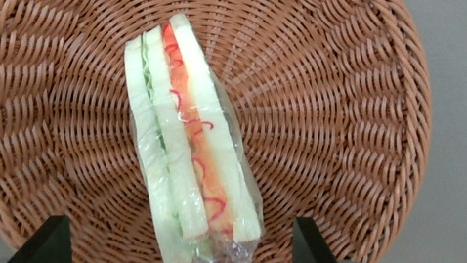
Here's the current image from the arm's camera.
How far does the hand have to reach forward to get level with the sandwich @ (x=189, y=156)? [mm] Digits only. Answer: 30
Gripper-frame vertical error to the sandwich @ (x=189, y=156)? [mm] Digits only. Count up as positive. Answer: 20
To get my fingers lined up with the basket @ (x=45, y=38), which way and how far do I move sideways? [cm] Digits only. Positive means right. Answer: -10
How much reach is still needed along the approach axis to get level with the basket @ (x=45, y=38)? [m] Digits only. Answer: 0.11
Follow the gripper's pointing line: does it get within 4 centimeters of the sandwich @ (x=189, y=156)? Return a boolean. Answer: True
